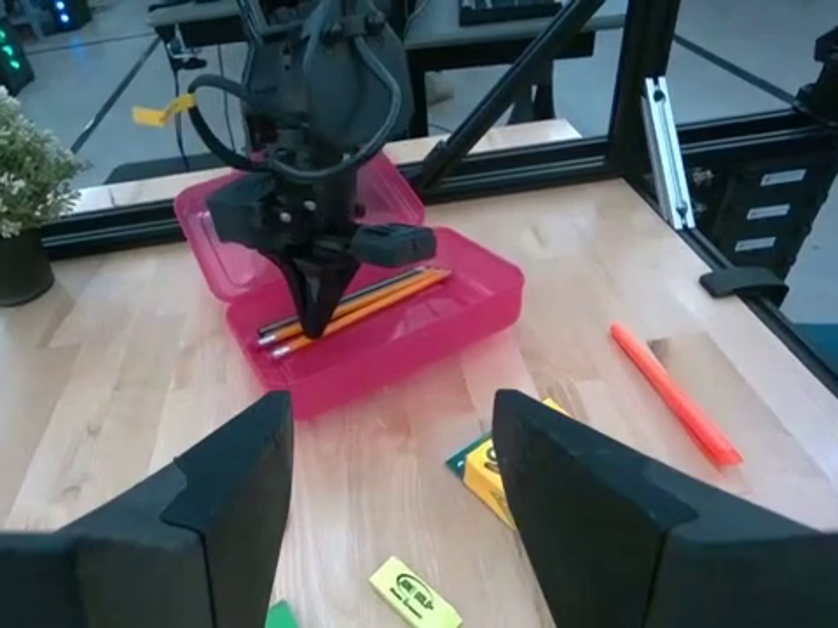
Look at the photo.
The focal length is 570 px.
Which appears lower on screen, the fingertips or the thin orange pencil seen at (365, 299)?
the fingertips
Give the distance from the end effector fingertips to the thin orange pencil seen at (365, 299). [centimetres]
approximately 37.9 centimetres
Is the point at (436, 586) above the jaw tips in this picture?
no
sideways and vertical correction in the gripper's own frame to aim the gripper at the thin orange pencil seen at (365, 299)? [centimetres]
right by 0.6 centimetres / down by 9.5 centimetres
